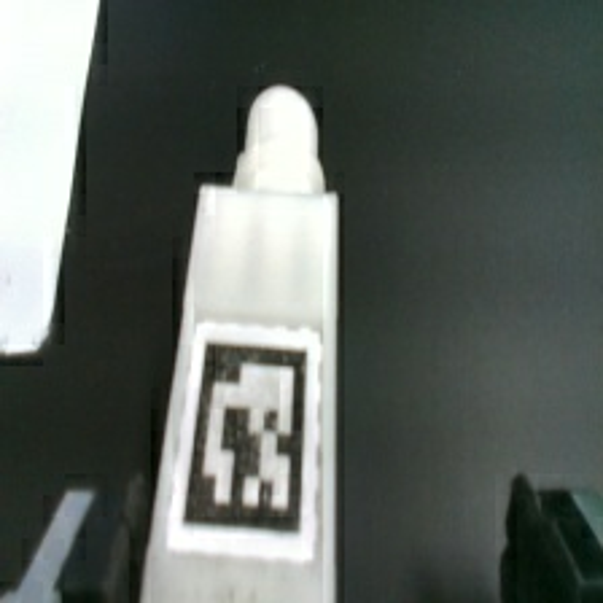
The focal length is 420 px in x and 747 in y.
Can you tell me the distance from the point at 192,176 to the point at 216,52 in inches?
1.37

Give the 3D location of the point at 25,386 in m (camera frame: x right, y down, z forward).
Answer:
(-0.073, 0.013, 0.111)

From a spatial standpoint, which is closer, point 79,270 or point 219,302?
point 219,302

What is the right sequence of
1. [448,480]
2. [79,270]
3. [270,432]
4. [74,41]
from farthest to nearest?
[74,41]
[79,270]
[448,480]
[270,432]

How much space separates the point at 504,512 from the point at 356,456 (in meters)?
0.03

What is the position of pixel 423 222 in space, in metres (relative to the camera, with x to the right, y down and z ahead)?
(0.035, -0.013, 0.127)

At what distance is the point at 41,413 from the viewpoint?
108 millimetres

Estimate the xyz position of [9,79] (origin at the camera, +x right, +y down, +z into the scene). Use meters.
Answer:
(-0.105, -0.043, 0.150)

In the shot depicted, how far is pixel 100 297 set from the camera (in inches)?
4.72

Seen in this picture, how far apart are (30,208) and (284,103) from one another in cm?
8.2

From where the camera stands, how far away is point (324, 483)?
6.9 cm

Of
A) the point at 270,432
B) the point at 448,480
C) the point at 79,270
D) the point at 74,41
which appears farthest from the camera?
the point at 74,41

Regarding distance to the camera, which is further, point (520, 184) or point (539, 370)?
point (520, 184)

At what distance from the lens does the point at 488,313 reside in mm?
116

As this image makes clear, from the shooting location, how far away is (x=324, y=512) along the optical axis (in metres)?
0.07

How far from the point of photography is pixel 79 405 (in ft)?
0.36

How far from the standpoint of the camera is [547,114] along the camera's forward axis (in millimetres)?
142

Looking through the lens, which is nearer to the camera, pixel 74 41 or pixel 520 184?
pixel 520 184

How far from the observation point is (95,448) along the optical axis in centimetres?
10.5

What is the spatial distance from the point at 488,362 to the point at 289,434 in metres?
0.06

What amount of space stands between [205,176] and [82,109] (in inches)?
1.88

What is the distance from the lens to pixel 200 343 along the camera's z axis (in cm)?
8.0
